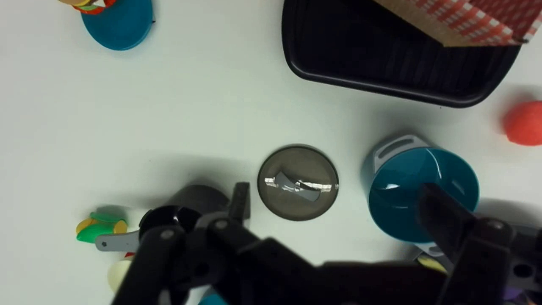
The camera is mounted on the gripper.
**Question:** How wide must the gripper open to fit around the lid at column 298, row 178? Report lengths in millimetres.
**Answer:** 111 millimetres.

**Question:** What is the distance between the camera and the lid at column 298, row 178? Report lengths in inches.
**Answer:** 17.1 inches.

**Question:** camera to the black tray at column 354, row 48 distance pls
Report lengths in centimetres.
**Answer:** 37.5 centimetres.

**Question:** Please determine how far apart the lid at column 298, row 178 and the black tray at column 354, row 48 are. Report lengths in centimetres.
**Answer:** 18.4 centimetres.

